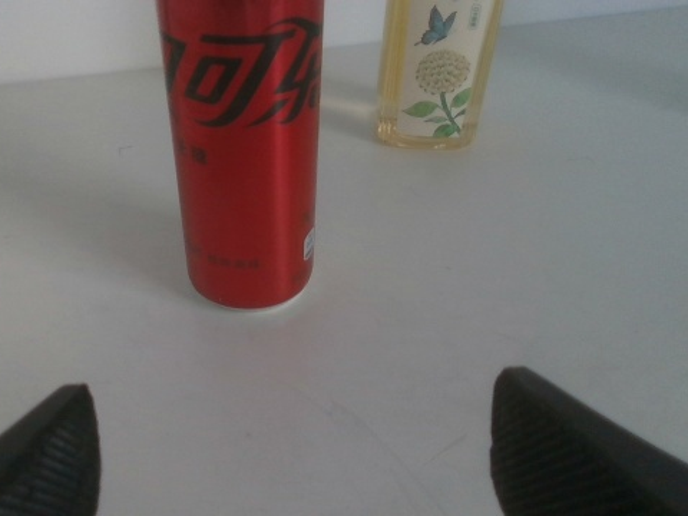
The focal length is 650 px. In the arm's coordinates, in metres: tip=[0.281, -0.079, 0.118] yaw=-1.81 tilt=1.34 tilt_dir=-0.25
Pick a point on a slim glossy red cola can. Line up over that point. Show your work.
Slim glossy red cola can: at (242, 151)
Where the gripper would land: below the picture
Error right in the picture ≈ -0.015 m
Error up in the picture ≈ 0.133 m
Picture right, in the arm's axes = (cos(yaw), sin(yaw)) = (cos(-1.81), sin(-1.81)) = (-0.237, -0.972)
Picture up, in the arm's axes = (-sin(yaw), cos(yaw)) = (0.972, -0.237)
Move = error right × picture right + error up × picture up = -0.015 × (-0.237, -0.972) + 0.133 × (0.972, -0.237) = (0.133, -0.017) m
Goal = tip + move = (0.281, -0.079) + (0.133, -0.017) = (0.414, -0.096) m
Length of the move = √(0.133² + (-0.017)²) = 0.134 m
Already lined up (within 0.02 m)? 0.134 ≥ 0.02, so no
